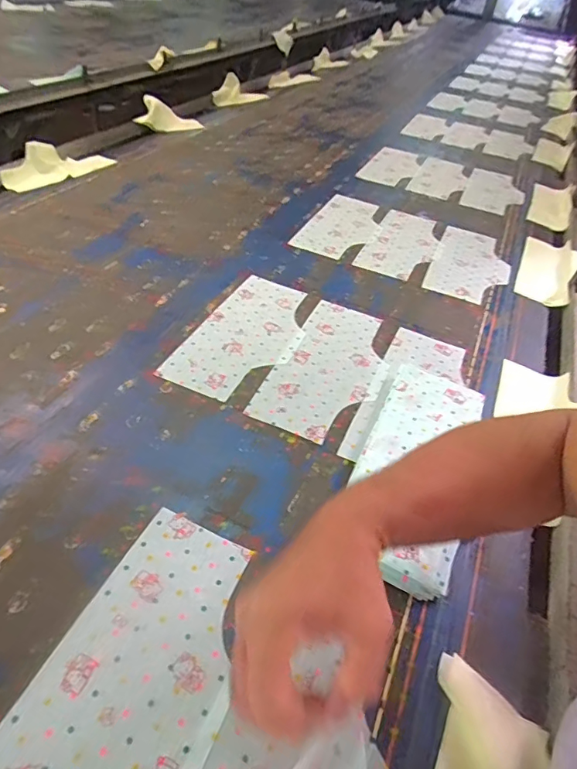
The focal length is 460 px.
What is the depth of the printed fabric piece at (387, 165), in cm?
146.2
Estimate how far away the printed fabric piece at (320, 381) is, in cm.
75.2
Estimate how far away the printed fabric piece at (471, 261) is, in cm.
104.4
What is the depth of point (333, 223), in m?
1.117
